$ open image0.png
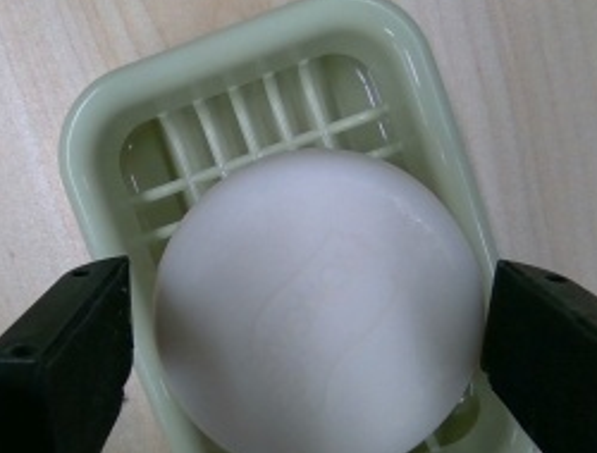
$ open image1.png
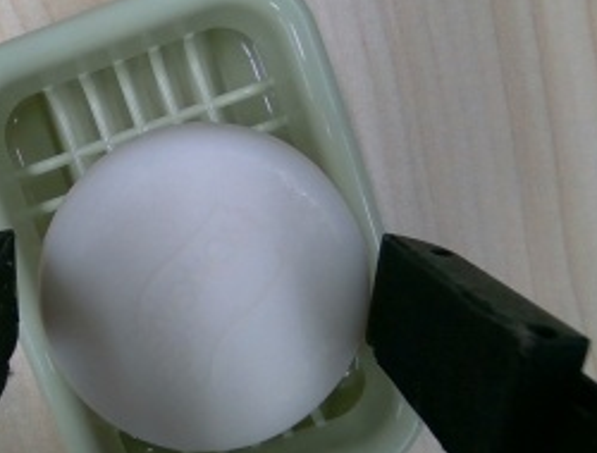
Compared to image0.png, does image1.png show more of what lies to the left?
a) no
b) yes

a

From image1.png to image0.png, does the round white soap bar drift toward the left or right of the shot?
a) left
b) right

b

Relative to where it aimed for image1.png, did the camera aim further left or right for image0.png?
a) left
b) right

a

